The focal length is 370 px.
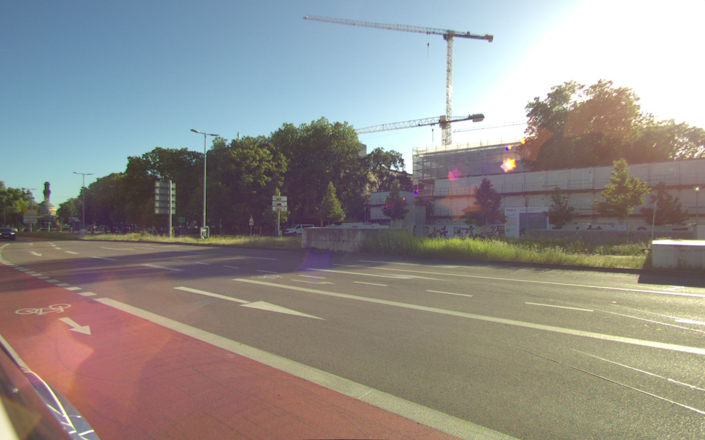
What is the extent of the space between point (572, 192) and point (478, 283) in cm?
4223

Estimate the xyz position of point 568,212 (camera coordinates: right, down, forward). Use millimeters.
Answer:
(24214, -696, 40090)

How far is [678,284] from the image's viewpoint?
8.01 metres

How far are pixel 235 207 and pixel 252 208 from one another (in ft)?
13.1

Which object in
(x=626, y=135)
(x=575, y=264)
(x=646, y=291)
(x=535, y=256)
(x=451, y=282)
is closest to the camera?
(x=646, y=291)

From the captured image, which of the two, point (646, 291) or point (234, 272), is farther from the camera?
point (234, 272)

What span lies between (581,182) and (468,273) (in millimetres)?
40795

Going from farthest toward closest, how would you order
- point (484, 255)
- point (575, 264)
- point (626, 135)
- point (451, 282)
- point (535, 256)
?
point (626, 135), point (484, 255), point (535, 256), point (575, 264), point (451, 282)

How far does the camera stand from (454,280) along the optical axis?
357 inches

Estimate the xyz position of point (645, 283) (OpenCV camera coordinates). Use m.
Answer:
(6.67, 1.42, 8.18)

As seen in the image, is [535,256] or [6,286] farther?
[535,256]

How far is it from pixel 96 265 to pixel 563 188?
4665cm

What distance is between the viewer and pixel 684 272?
9320 millimetres

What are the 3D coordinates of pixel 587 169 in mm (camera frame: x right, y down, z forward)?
(27848, -5541, 42373)

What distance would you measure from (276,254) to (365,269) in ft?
24.3

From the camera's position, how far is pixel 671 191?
3777 centimetres

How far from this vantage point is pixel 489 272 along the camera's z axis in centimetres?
1034

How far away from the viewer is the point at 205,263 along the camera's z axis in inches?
569

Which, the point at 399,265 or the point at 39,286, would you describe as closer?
the point at 39,286

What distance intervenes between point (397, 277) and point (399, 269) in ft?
5.74

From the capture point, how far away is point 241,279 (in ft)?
33.0

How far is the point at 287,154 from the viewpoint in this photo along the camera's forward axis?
71.1 m

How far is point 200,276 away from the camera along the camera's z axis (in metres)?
10.9
